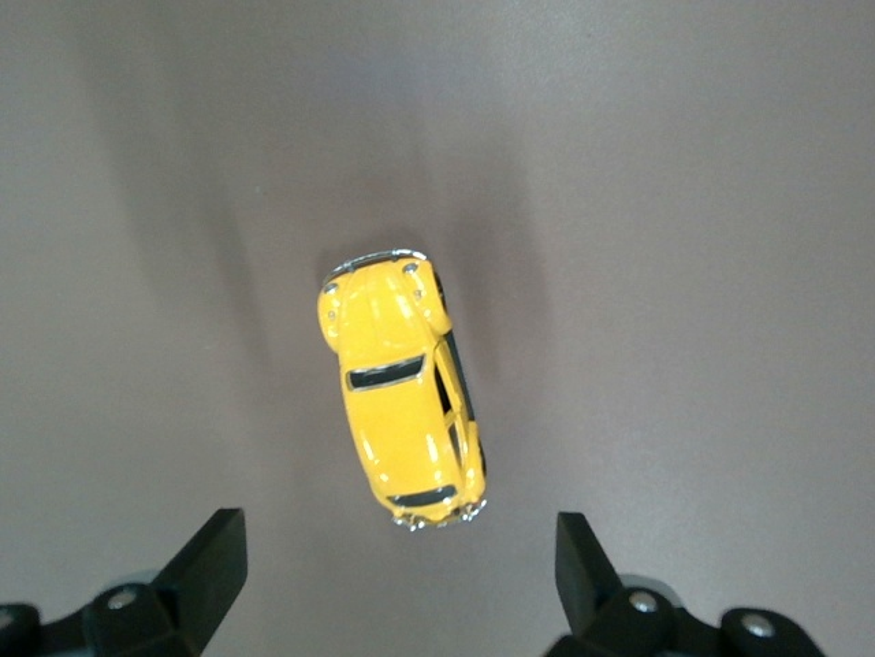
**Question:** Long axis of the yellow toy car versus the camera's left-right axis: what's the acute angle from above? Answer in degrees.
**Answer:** 76

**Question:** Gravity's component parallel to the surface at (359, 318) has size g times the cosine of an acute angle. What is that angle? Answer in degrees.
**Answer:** 76

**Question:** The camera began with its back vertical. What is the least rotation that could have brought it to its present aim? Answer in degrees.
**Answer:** 77

